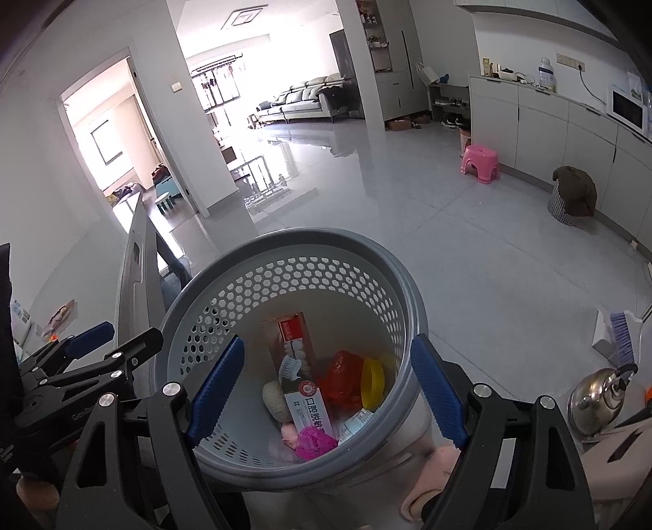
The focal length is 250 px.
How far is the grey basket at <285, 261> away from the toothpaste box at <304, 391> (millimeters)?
175 mm or so.

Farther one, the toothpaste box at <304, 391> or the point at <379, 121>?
The point at <379, 121> is more distant.

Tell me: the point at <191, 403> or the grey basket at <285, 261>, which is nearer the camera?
I'd say the point at <191, 403>.

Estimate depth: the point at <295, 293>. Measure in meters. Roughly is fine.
I'd say 0.33 m.

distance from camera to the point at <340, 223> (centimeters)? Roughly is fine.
Somewhere near 154 cm.

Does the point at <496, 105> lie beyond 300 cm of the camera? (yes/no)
no

